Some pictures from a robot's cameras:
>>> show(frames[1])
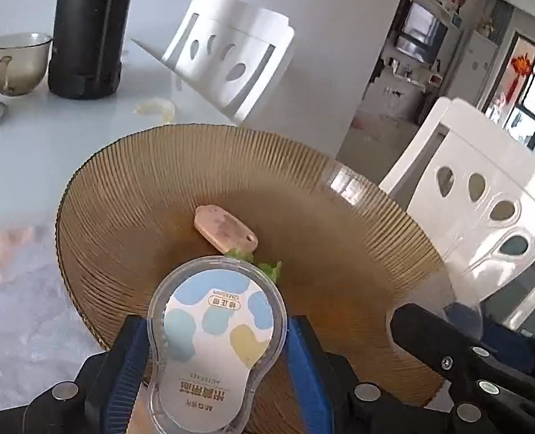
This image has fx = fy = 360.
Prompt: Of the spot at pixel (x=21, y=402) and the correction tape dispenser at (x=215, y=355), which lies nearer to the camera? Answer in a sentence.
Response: The nearer one is the correction tape dispenser at (x=215, y=355).

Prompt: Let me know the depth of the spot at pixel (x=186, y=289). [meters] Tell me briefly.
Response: Estimated at 0.113 meters.

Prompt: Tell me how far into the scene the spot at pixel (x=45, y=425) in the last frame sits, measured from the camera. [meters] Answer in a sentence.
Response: The camera is 0.054 meters from the spot at pixel (x=45, y=425) in the last frame.

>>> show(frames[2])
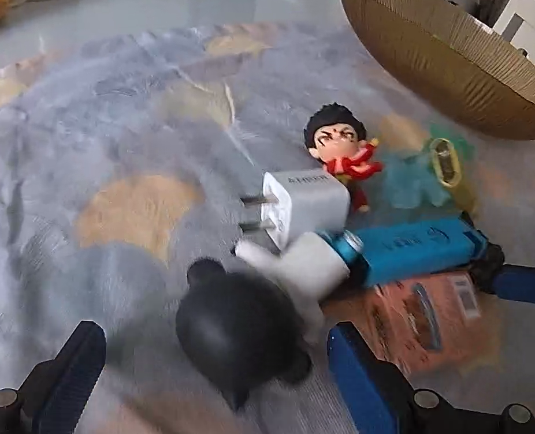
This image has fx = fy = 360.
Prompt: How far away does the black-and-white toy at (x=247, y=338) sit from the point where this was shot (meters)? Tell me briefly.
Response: Looks like 0.096 meters.

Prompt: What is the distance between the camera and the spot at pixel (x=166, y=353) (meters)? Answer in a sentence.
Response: That's 0.116 meters.

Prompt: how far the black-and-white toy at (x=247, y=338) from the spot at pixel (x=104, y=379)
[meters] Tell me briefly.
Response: About 0.055 meters, straight-line.

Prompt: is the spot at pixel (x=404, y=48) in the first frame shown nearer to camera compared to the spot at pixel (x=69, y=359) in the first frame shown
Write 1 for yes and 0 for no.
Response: 0

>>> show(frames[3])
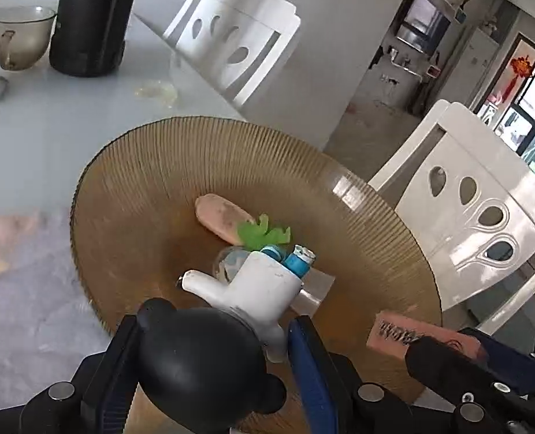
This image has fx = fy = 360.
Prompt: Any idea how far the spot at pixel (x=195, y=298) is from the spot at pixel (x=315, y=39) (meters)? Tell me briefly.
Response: About 1.238 meters apart.

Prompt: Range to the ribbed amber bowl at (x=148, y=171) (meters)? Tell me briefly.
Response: Somewhere near 0.254 meters.

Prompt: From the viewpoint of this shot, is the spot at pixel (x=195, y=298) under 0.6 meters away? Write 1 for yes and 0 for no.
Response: 1

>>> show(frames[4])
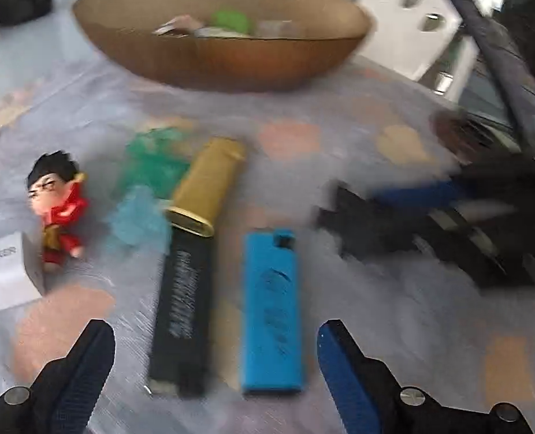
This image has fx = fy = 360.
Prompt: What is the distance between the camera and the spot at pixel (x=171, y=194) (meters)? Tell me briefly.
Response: About 0.181 meters from the camera.

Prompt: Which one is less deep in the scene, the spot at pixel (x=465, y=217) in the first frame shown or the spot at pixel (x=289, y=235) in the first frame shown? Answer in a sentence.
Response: It's the spot at pixel (x=289, y=235) in the first frame shown.

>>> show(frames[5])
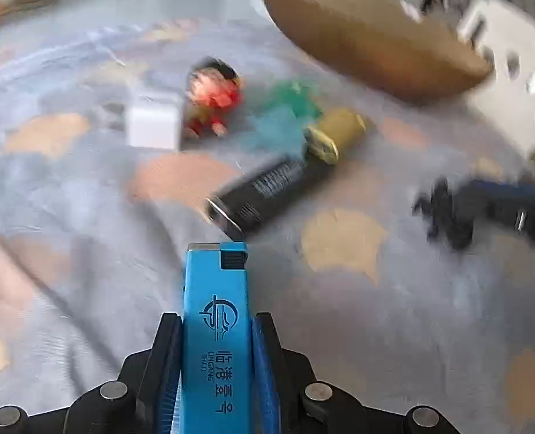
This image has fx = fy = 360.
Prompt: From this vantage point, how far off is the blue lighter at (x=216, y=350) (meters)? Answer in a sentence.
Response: That's 0.108 meters.

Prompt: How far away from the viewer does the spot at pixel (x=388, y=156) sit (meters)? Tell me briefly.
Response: 0.242 meters or so.

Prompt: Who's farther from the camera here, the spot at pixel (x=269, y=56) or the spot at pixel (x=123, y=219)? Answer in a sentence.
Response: The more distant is the spot at pixel (x=269, y=56).

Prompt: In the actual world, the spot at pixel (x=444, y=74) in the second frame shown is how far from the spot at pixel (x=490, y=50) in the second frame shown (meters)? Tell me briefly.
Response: Estimated: 0.220 meters.

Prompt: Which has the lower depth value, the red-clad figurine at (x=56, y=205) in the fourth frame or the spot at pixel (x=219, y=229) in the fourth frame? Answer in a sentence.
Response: The nearer one is the red-clad figurine at (x=56, y=205) in the fourth frame.

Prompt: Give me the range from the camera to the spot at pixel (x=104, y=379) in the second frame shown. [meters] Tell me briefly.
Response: Estimated at 0.104 meters.

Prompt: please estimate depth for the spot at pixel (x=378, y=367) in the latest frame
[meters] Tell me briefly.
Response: Looks like 0.135 meters.

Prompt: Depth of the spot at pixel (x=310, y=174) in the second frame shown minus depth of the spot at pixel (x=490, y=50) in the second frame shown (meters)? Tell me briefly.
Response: Something like -0.183 meters.

